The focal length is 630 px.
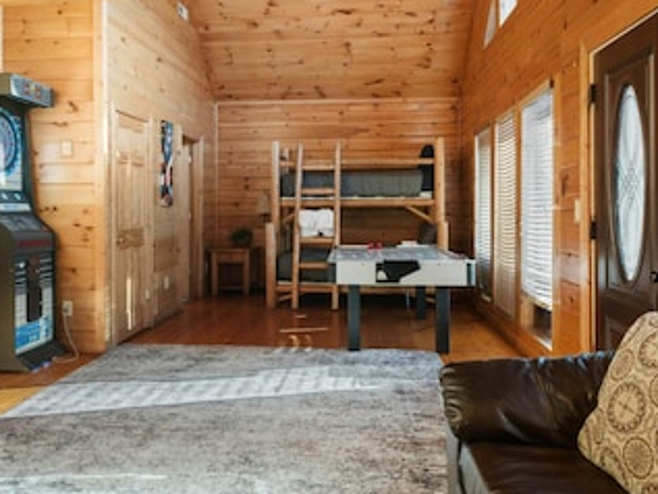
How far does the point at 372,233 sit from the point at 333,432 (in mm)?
5510

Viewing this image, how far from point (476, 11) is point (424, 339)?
154 inches

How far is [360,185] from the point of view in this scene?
765cm

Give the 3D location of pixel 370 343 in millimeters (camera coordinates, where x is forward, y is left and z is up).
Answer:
(5526, -334, -812)

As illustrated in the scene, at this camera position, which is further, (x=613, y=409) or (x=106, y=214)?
(x=106, y=214)

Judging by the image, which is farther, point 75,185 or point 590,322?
point 75,185

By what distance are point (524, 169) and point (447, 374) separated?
3680 millimetres

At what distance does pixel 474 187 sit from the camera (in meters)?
7.77

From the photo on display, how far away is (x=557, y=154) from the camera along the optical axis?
14.2 ft

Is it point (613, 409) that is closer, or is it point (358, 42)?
point (613, 409)

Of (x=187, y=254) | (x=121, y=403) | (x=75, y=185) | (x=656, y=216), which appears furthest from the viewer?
(x=187, y=254)

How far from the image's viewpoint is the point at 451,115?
8.56 meters

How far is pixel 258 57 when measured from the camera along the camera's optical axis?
789 centimetres

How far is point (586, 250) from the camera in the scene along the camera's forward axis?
12.4 ft

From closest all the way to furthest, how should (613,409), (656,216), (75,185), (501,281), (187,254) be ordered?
(613,409), (656,216), (75,185), (501,281), (187,254)

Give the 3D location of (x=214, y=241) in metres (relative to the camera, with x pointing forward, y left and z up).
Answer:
(8.70, 1.60, 0.08)

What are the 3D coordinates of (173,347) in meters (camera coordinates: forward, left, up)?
(5.23, 1.31, -0.83)

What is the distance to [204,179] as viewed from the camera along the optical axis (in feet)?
27.3

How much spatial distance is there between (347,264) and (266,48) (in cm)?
393

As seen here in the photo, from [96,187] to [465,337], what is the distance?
11.3 ft

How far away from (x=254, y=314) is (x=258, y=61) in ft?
10.8

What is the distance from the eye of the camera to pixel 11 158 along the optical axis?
4530mm

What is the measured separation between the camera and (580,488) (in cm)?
163
